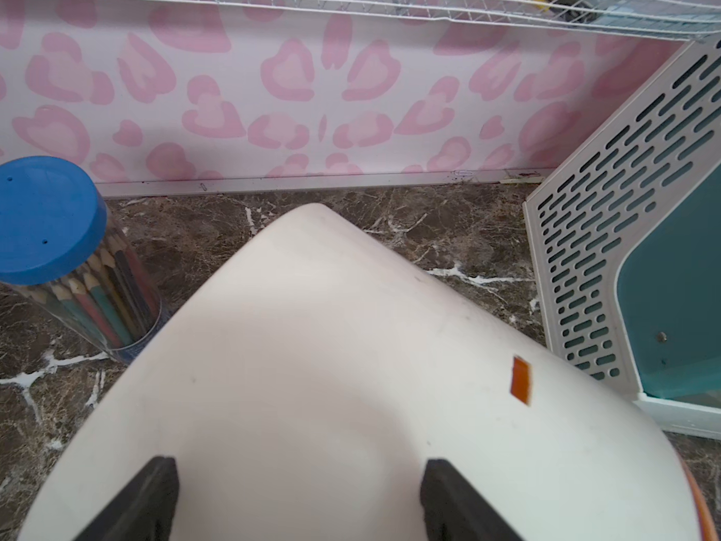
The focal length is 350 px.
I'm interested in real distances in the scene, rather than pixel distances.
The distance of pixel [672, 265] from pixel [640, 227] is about 4.5 cm.
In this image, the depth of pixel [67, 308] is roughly 17.6 cm.
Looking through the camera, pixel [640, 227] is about 35.9 cm away.
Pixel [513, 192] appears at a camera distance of 51.9 cm.
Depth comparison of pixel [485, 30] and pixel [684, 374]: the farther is pixel [485, 30].
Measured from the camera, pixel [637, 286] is 35.4 cm away.
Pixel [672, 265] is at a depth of 32.8 cm.
